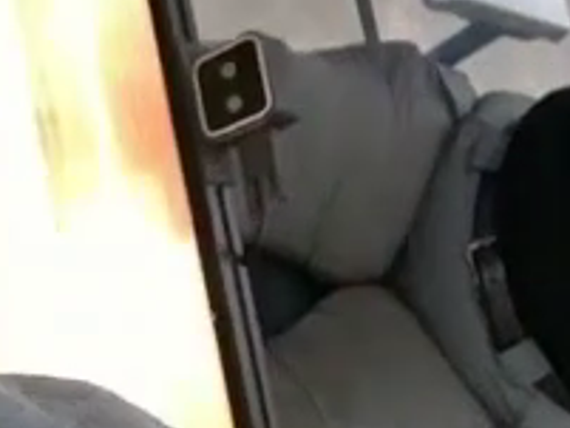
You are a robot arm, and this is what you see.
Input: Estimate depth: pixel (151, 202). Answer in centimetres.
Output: approximately 47.0 centimetres
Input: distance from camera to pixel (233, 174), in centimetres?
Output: approximately 49.5 centimetres
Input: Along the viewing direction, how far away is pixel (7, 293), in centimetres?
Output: approximately 38.1 centimetres
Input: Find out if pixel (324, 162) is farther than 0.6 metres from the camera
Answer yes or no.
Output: yes
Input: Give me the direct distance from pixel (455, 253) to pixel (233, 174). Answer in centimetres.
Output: approximately 40.8 centimetres
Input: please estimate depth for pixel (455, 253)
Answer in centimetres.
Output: approximately 85.9 centimetres
